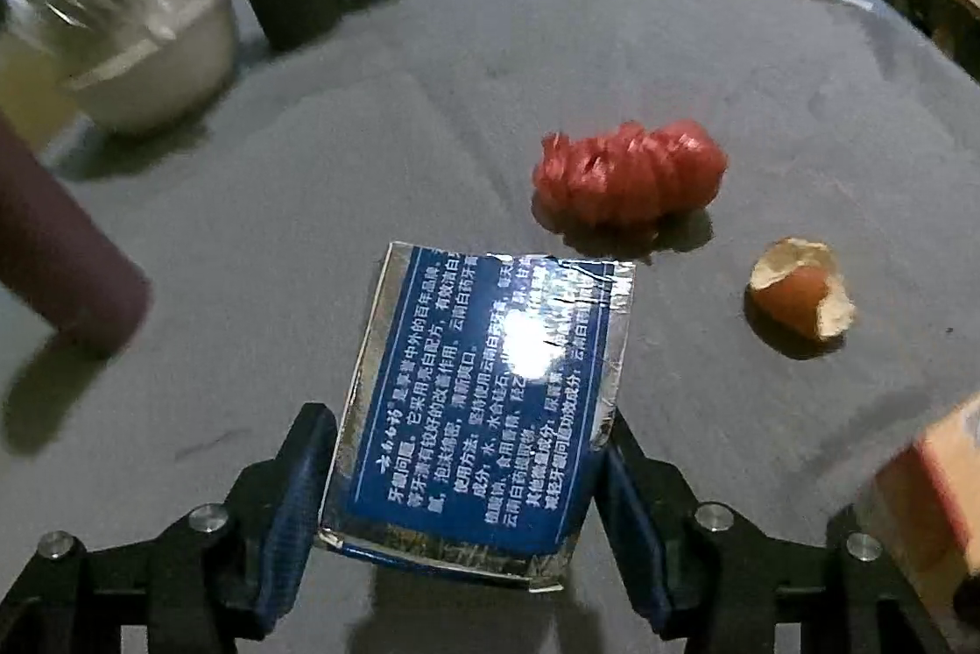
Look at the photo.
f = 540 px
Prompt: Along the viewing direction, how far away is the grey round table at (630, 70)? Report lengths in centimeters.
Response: I'd estimate 31.6 centimeters.

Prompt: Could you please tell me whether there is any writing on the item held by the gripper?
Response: Yes, there is writing printed on it.

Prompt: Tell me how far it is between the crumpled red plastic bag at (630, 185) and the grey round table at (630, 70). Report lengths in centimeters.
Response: Roughly 14.1 centimeters.

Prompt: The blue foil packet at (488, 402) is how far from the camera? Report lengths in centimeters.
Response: About 10.3 centimeters.

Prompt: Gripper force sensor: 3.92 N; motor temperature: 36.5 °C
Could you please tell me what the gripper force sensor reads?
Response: It reads 3.92 N.

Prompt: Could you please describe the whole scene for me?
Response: A black two-fingered gripper is holding a worn piece of blue and silver packaging printed with white Chinese text above a grey surface. Beyond it are a crumpled red bundle and a small piece of what looks like orange peel. A pale bowl, a dark purplish cylindrical object and part of an orange and white box sit around the edges.

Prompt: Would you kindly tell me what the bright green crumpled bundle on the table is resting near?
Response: The crumpled bundle is actually red, not green, and it is resting near a piece of what looks like orange peel.

